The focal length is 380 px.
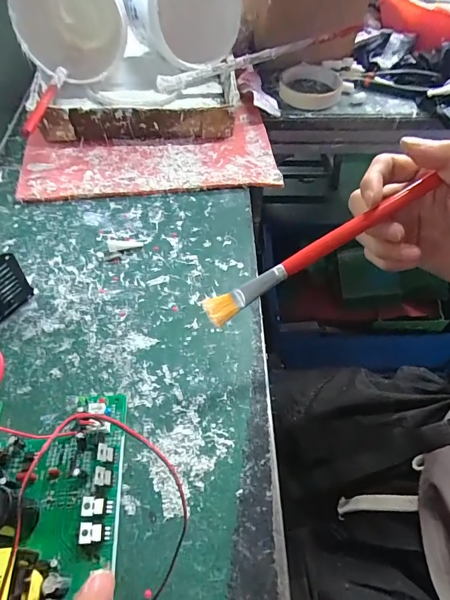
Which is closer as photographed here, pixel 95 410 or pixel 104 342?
pixel 95 410

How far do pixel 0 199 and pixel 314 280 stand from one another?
82.6 cm

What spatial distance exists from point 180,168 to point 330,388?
0.317 m

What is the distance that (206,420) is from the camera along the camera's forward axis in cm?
27.2

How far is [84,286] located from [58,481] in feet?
0.516

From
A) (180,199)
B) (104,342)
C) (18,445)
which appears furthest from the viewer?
(180,199)

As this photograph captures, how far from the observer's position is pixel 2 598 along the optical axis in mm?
180

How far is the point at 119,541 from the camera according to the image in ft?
0.753

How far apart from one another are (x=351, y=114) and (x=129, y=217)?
334 millimetres

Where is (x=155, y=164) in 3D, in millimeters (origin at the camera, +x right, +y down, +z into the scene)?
(-78, -151, 422)

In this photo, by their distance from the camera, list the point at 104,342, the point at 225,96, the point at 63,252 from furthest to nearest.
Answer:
1. the point at 225,96
2. the point at 63,252
3. the point at 104,342

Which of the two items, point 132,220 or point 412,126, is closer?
point 132,220

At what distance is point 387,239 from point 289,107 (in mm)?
328

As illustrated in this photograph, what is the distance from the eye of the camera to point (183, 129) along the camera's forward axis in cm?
44.4

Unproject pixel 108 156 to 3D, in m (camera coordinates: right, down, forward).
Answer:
(-0.131, -0.162, 0.426)

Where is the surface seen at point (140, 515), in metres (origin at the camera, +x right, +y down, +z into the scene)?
(-0.053, 0.135, 0.237)

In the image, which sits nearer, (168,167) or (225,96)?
(168,167)

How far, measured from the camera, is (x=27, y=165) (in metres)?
0.409

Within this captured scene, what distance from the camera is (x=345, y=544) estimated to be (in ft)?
1.310

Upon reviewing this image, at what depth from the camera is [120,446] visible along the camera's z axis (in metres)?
0.257

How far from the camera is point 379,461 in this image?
1.422ft

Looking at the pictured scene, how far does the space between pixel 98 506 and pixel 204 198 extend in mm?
298

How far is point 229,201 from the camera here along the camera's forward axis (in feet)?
1.315
